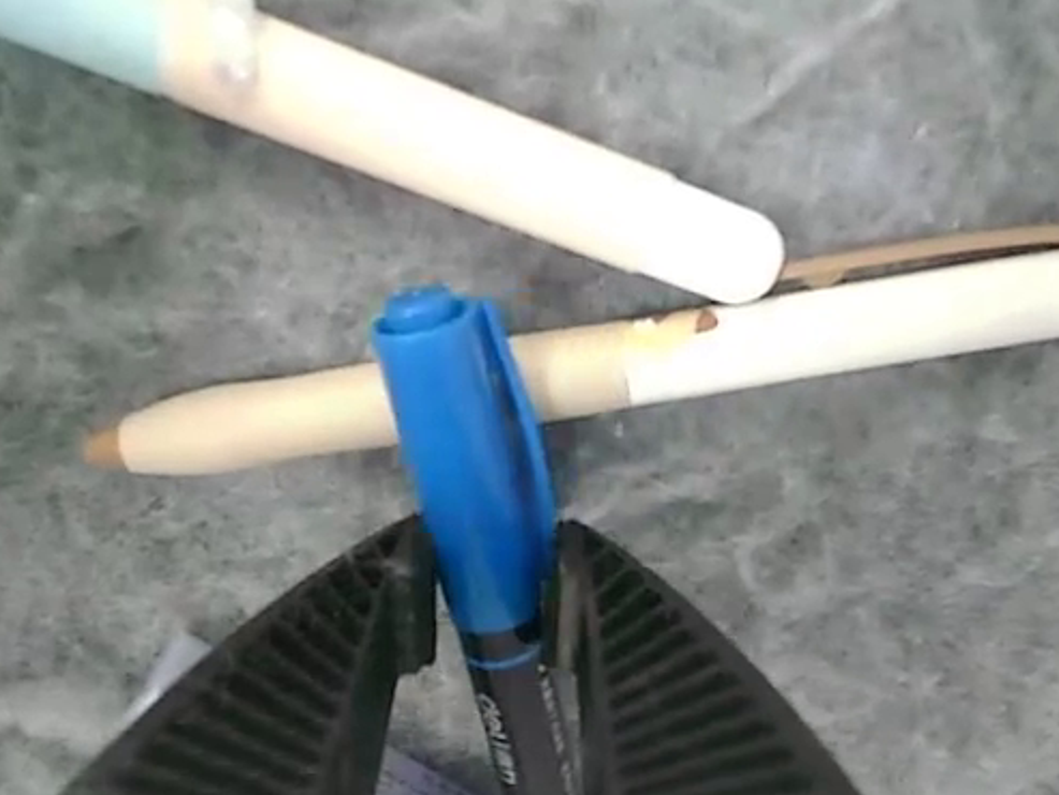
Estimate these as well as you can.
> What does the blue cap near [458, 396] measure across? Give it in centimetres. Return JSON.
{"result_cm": 1.7}
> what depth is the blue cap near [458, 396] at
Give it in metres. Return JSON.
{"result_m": 0.108}
